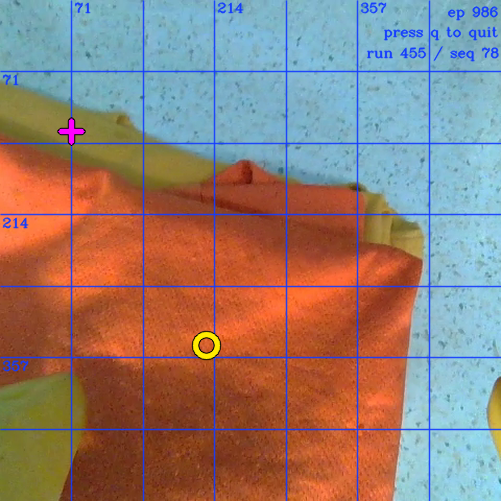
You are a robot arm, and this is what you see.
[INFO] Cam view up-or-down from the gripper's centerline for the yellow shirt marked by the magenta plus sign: up
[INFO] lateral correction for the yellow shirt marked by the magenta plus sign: left
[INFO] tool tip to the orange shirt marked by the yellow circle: 50mm
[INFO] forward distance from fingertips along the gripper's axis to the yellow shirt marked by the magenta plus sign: 122mm
